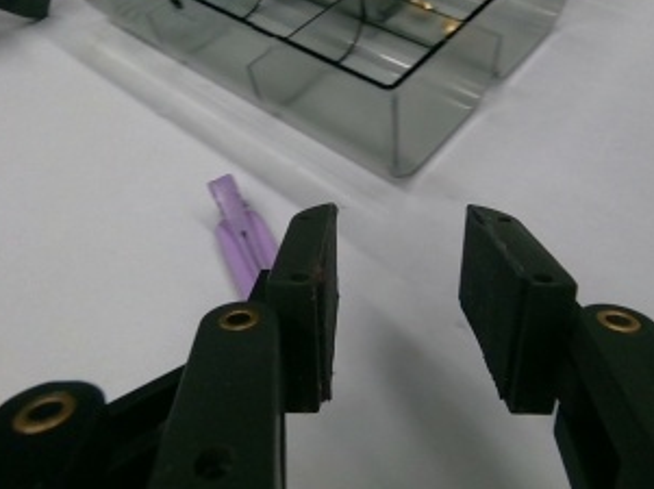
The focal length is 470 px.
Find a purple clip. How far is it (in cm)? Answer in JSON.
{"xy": [242, 233], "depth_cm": 14.4}
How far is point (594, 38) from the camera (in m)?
0.194
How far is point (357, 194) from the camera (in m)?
0.158
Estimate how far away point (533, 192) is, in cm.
15.3
